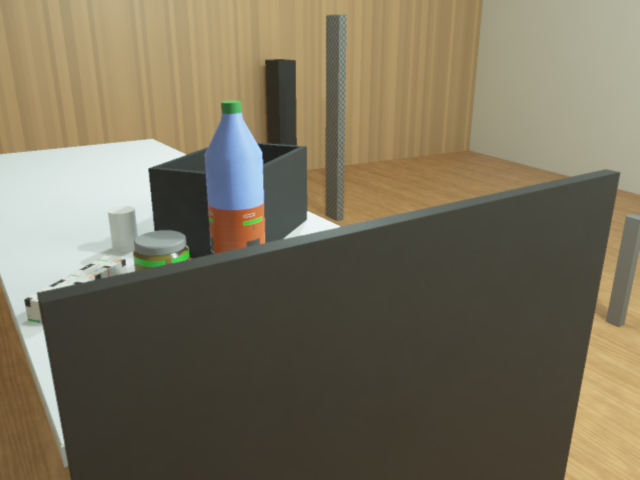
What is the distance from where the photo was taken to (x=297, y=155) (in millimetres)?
1234

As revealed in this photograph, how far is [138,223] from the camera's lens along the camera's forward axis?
131.1cm

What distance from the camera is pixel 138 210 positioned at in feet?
4.605

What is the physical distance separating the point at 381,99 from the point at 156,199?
3958 millimetres

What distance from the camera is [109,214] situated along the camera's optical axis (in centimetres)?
112.0

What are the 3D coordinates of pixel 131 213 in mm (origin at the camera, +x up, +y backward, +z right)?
(51, -1128, -366)

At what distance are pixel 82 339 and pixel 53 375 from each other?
0.113 feet

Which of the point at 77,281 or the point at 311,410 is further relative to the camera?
the point at 77,281

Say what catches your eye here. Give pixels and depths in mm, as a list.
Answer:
- cylinder (122, 228): 1124 mm

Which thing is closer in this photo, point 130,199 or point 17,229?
point 17,229

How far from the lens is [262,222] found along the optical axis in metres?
0.925

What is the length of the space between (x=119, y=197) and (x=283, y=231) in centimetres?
54.4

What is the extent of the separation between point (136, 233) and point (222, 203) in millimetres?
346

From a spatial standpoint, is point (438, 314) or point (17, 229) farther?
point (17, 229)

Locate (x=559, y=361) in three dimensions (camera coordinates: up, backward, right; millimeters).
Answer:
(-167, -799, 329)

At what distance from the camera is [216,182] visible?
2.873 feet

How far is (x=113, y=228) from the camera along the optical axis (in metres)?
1.126

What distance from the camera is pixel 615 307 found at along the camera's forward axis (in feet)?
7.286
